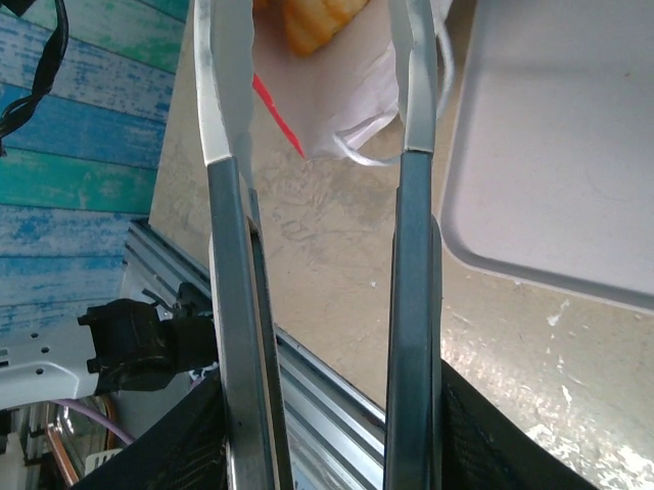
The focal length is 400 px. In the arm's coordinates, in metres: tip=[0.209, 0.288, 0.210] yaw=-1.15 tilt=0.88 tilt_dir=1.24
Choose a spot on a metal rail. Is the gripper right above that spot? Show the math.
Metal rail: at (337, 378)
Where the gripper would land: (333, 379)
Error right in the image ≈ -0.183 m
Error up in the image ≈ -0.073 m
Image right, in the arm's axes = (cos(yaw), sin(yaw)) = (cos(-1.15), sin(-1.15)) = (0.408, -0.913)
Image up, in the arm's axes = (-sin(yaw), cos(yaw)) = (0.913, 0.408)
Move = error right * image right + error up * image up = -0.183 * (0.408, -0.913) + (-0.073) * (0.913, 0.408) = (-0.141, 0.137) m
New position = tip + move = (0.209, 0.288) + (-0.141, 0.137) = (0.068, 0.425) m
Distance to move = sqrt((-0.141)^2 + 0.137^2) = 0.197 m
Lined up (within 0.02 m)? 0.197 >= 0.02, so no
